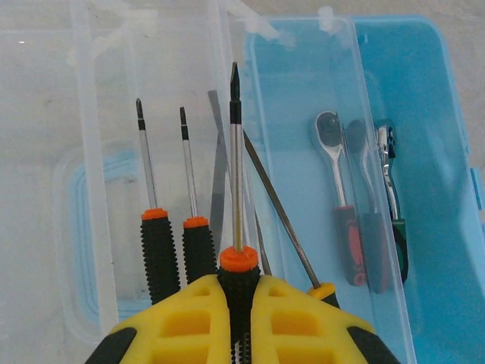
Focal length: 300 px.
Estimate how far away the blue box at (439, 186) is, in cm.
24.5
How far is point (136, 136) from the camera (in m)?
0.238
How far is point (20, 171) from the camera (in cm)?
22.3
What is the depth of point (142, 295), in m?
0.222
